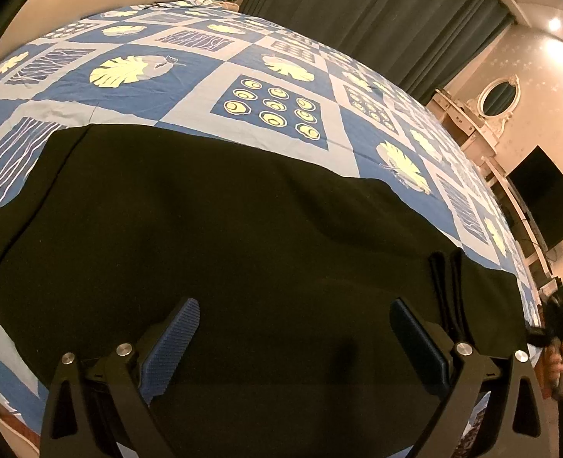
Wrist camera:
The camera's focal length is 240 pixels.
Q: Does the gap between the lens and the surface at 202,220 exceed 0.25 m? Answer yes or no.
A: No
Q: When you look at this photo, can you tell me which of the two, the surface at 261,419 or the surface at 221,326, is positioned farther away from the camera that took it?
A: The surface at 221,326
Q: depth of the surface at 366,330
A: About 0.132 m
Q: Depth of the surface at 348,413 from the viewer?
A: About 0.095 m
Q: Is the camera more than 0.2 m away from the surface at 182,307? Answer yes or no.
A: No
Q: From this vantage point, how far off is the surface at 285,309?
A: About 0.125 m
